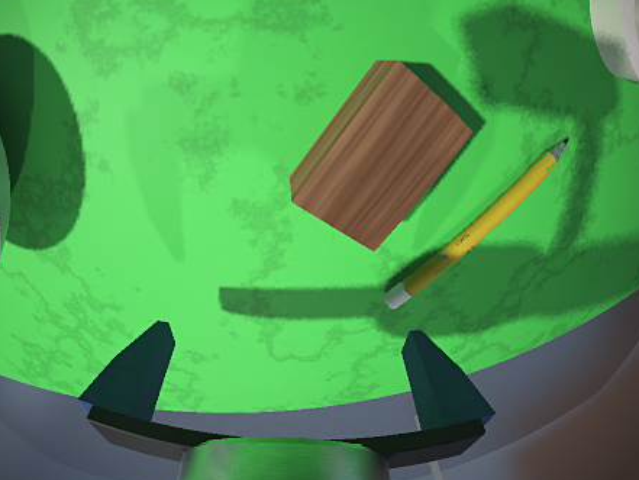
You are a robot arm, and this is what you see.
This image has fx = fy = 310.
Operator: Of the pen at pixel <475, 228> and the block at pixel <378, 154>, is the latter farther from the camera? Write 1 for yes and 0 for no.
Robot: 0
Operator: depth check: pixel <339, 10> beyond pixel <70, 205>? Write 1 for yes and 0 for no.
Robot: 0
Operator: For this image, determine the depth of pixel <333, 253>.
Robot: ~12.5 centimetres.
